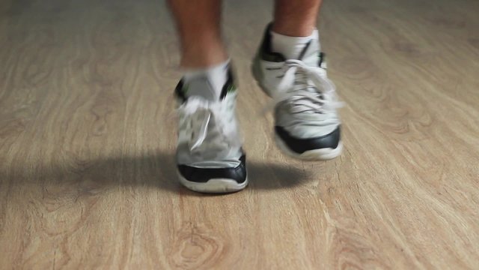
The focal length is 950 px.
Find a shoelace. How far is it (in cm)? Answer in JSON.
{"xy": [307, 89], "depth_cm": 150.0}
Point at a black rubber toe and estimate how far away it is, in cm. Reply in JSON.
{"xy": [215, 172], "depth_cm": 145.1}
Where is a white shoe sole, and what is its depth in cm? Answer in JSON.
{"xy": [213, 185], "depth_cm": 145.1}
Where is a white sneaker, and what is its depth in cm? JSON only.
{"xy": [301, 100], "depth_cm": 148.8}
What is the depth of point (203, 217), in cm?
140.5
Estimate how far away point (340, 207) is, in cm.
141.7
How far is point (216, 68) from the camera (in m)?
1.45
